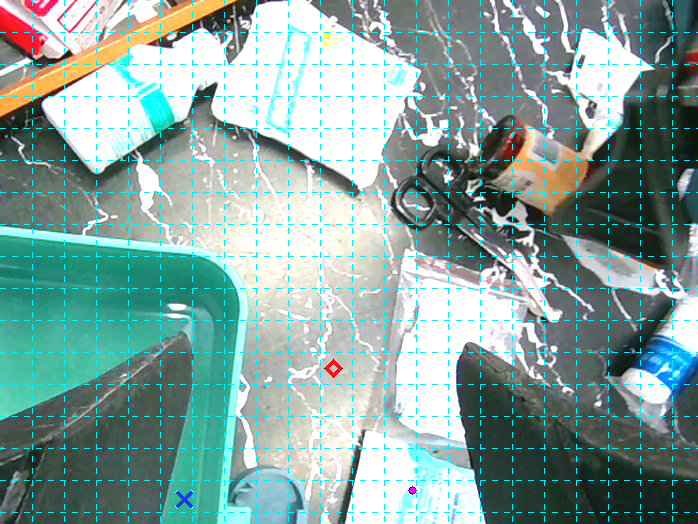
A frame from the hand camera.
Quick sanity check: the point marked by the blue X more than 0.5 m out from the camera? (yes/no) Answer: no
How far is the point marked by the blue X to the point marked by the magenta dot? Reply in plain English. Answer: The real-world distance between the point marked by the blue X and the point marked by the magenta dot is approximately 0.134 m.
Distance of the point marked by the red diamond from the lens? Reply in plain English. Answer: The point marked by the red diamond is at a depth of 0.336 m.
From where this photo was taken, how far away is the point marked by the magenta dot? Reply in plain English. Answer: Seen from the camera, the point marked by the magenta dot lies at a depth of 0.323 m.
